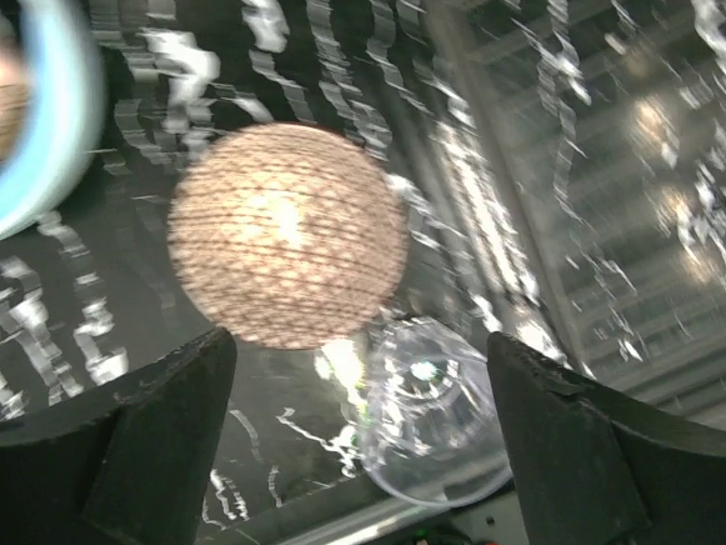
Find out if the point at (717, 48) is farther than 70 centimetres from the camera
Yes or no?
No.
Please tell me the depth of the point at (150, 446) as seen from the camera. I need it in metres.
0.090 metres.
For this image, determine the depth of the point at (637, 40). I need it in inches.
11.3 inches.
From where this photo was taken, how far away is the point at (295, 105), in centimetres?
29.1 centimetres.
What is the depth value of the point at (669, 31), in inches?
11.3 inches.
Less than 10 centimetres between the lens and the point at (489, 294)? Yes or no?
No.
